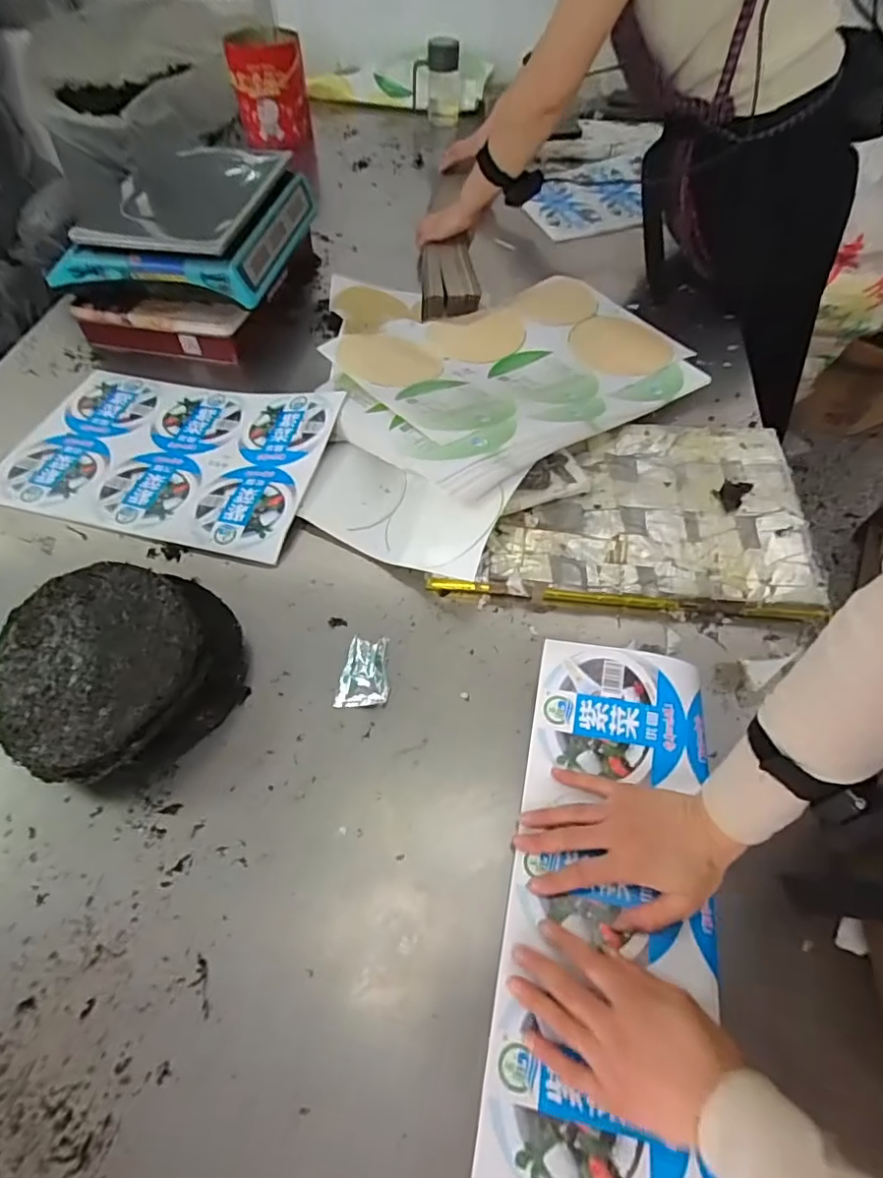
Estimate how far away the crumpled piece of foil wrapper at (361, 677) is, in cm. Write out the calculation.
Edge pixels: (357, 636), (357, 708)
Actual span ~ 7.6 cm
Span in pixels = 708 - 636 = 72 px
Focal length ~ 580 px
Depth = focal length * actual span / span in pixels = 580 * 7.6 / 72 = 61.2 cm
